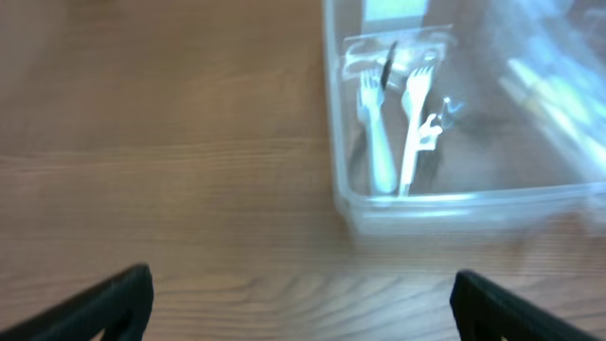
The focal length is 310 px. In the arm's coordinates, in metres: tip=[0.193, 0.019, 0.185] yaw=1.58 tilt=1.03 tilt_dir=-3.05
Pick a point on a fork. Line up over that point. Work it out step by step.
Fork: pixel (419, 79)
Where the gripper would land: (332, 333)
Error right in the image ≈ 0.122 m
Error up in the image ≈ 0.281 m
Image right, in the arm's axes = (cos(yaw), sin(yaw)) = (cos(1.58), sin(1.58)) = (-0.009, 1.000)
Image up, in the arm's axes = (-sin(yaw), cos(yaw)) = (-1.000, -0.009)
Move = error right × image right + error up × image up = 0.122 × (-0.009, 1.000) + 0.281 × (-1.000, -0.009) = (-0.282, 0.119) m
New position = tip + move = (0.193, 0.019) + (-0.282, 0.119) = (-0.089, 0.138) m
Length of the move = √((-0.282)² + 0.119²) = 0.306 m
Lined up to begin with (within 0.02 m)? 0.306 ≥ 0.02, so no
